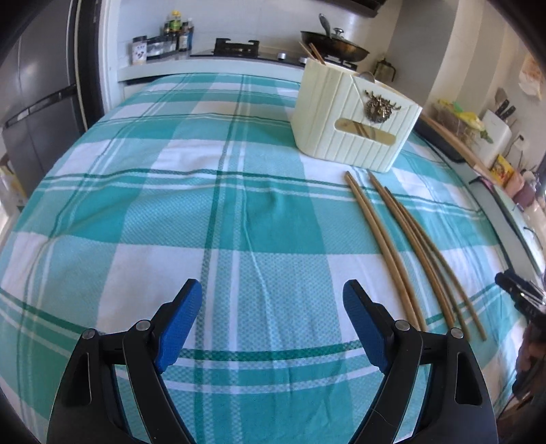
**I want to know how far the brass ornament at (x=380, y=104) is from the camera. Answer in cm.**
Approximately 19.6 cm.

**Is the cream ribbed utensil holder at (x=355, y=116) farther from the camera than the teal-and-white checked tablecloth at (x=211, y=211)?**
yes

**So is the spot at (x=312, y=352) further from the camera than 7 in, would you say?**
no

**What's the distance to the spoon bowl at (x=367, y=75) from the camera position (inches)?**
Roughly 10.0 in from the viewpoint.

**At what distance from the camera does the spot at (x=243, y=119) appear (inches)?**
Somewhere near 12.2 in.

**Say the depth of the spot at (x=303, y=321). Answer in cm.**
Its depth is about 13.2 cm.

